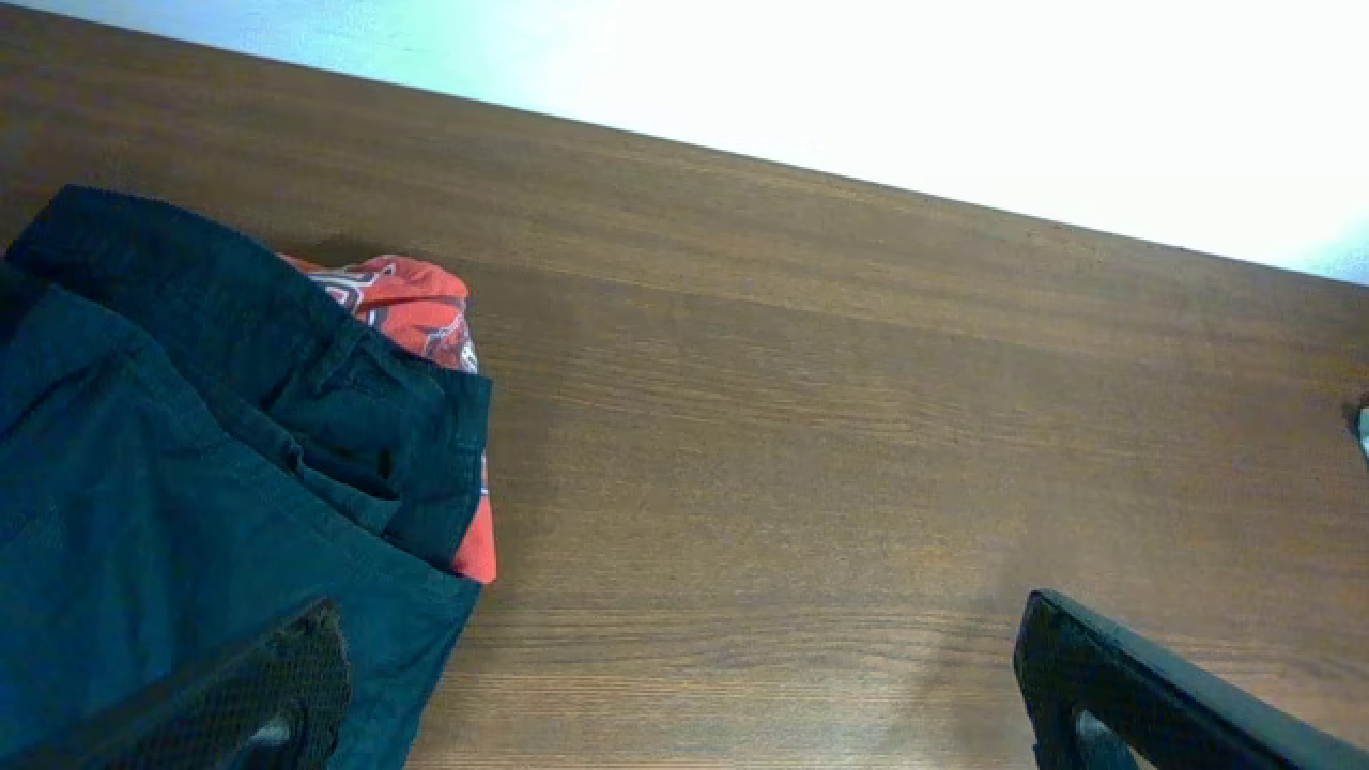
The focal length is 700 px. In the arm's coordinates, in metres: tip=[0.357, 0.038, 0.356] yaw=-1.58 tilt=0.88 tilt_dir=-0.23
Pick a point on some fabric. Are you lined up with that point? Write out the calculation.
Fabric: at (401, 296)
Where the gripper would land, going straight down: (528, 663)
Gap right in the picture ≈ -0.098 m
Gap up in the picture ≈ 0.206 m
Picture right, in the arm's axes = (cos(yaw), sin(yaw)) = (cos(-1.58), sin(-1.58)) = (-0.009, -1.000)
Picture up, in the arm's axes = (-sin(yaw), cos(yaw)) = (1.000, -0.009)
Move = gap right * picture right + gap up * picture up = -0.098 * (-0.009, -1.000) + 0.206 * (1.000, -0.009) = (0.207, 0.096) m
Target = tip + move = (0.357, 0.038) + (0.207, 0.096) = (0.564, 0.134) m
Length of the move = sqrt(0.207^2 + 0.096^2) = 0.228 m
Lined up (within 0.02 m)? 0.228 >= 0.02, so no
